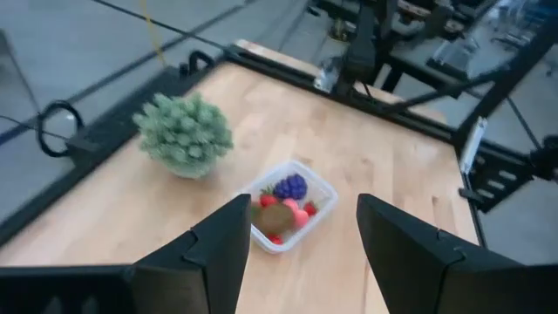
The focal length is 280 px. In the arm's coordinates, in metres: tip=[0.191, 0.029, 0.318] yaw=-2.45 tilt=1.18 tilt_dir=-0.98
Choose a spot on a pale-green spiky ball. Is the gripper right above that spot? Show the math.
Pale-green spiky ball: pixel (185, 131)
Where the gripper would land: below the picture
Gap right in the picture ≈ -0.114 m
Gap up in the picture ≈ 0.279 m
Picture right, in the arm's axes = (cos(yaw), sin(yaw)) = (cos(-2.45), sin(-2.45)) = (-0.770, -0.638)
Picture up, in the arm's axes = (-sin(yaw), cos(yaw)) = (0.638, -0.770)
Move = gap right × picture right + gap up × picture up = -0.114 × (-0.770, -0.638) + 0.279 × (0.638, -0.770) = (0.266, -0.142) m
New position = tip + move = (0.191, 0.029) + (0.266, -0.142) = (0.457, -0.113) m
Length of the move = √(0.266² + (-0.142)²) = 0.302 m
Lined up (within 0.02 m)? 0.302 ≥ 0.02, so no
